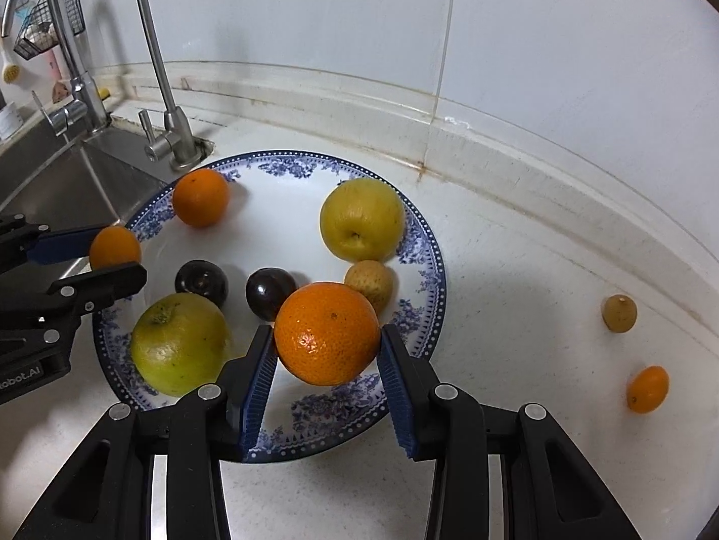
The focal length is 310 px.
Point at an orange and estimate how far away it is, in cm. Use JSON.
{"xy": [326, 326], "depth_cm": 10.0}
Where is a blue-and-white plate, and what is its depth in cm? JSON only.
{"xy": [270, 223], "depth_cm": 20.3}
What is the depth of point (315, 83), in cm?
25.4
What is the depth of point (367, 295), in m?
0.152
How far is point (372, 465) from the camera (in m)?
0.115
